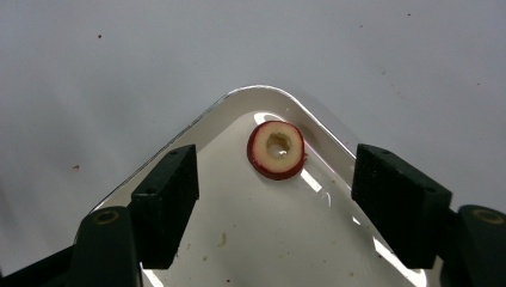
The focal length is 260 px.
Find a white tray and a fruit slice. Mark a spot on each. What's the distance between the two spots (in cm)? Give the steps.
White tray: at (278, 233), depth ≈ 13.6 cm
Fruit slice: at (276, 154), depth ≈ 13.3 cm
Offset in the image plane ≈ 4.2 cm
Depth offset = 13.6 − 13.3 = 0.3 cm
Total distance = √(offset in the image plane² + depth offset²) = √(4.2² + 0.3²) = 4.2 cm
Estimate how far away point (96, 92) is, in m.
0.186
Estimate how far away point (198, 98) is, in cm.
16.9
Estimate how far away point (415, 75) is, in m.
0.146
